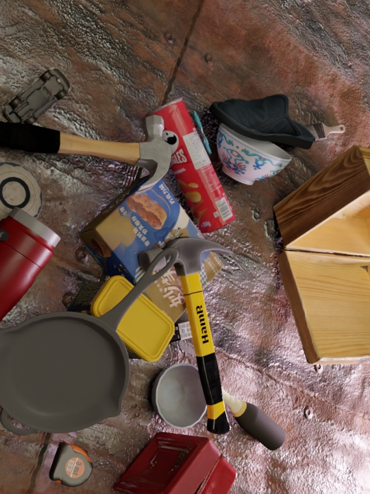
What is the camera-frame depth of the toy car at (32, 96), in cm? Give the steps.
Edges: (9, 122), (64, 75)
Actual size parallel to the image plane ≈ 11.1 cm
Apparent size = √((64 − 9)² + (122 − 75)²) = 72 px
Focal length ≈ 630 px
Depth = focal length × actual size / apparent size = 630 × 11.1 / 72 = 97.1 cm
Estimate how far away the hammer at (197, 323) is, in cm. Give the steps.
Edges: (173, 239), (227, 432)
Actual size parallel to the image plane ≈ 32.3 cm
Apparent size = √((227 − 173)² + (432 − 239)²) = 200 px
Depth = focal length × actual size / apparent size = 630 × 32.3 / 200 = 101.7 cm
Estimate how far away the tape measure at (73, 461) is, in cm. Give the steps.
Edges: (78, 446), (65, 486)
Actual size parallel to the image plane ≈ 6.1 cm
Apparent size = √((78 − 65)² + (486 − 446)²) = 42 px
Depth = focal length × actual size / apparent size = 630 × 6.1 / 42 = 91.5 cm
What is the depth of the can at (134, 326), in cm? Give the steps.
Edges: (84, 285), (166, 348)
Actual size parallel to the image plane ≈ 15.9 cm
Apparent size = √((166 − 84)² + (348 − 285)²) = 103 px
Depth = focal length × actual size / apparent size = 630 × 15.9 / 103 = 97.3 cm
